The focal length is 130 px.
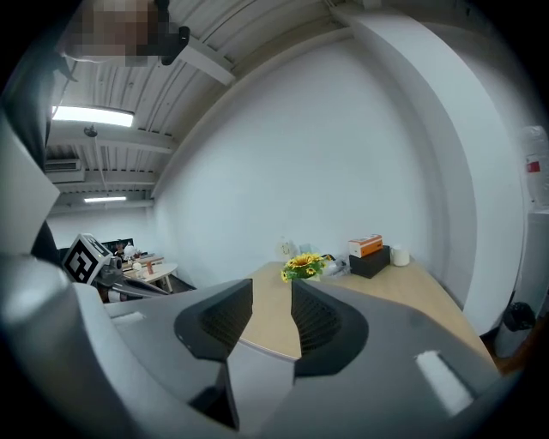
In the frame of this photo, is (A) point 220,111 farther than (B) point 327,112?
Yes

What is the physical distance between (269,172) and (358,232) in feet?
2.544

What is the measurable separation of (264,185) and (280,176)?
155mm

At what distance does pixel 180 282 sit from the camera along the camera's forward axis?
2504mm

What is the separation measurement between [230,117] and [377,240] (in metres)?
1.681

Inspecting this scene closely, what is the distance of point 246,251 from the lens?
121.3cm

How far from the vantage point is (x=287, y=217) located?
3.156ft

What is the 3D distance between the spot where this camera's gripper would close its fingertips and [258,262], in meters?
1.115

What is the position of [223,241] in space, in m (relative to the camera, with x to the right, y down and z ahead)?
(-0.569, 0.272, 1.385)

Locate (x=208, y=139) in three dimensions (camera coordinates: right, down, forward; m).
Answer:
(-0.816, -0.977, 1.375)

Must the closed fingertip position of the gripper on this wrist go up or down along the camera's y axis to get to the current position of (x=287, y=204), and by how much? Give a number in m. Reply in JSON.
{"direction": "up", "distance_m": 0.148}

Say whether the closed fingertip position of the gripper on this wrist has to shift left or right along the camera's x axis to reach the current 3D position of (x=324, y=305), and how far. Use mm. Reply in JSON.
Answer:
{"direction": "right", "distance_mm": 37}

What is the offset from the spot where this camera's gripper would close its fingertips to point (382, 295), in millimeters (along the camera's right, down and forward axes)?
(406, 236, 244)

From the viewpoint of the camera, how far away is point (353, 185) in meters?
0.720

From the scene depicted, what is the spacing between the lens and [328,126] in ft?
2.450

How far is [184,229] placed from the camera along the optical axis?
1.934 meters

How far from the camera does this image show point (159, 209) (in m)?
2.713

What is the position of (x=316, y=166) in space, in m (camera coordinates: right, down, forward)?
(0.287, -0.345, 0.826)

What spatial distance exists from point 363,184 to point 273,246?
2.612ft

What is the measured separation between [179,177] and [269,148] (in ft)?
5.954

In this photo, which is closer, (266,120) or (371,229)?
(371,229)

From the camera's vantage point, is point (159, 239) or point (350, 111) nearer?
point (350, 111)

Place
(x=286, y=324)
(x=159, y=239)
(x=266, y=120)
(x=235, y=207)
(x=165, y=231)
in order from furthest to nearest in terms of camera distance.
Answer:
(x=159, y=239), (x=165, y=231), (x=235, y=207), (x=266, y=120), (x=286, y=324)

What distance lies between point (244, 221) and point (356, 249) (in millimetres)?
926

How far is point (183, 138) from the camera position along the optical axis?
5.801 ft

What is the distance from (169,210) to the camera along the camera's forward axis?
89.15 inches

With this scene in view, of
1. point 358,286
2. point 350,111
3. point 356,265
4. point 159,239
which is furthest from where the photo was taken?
point 159,239
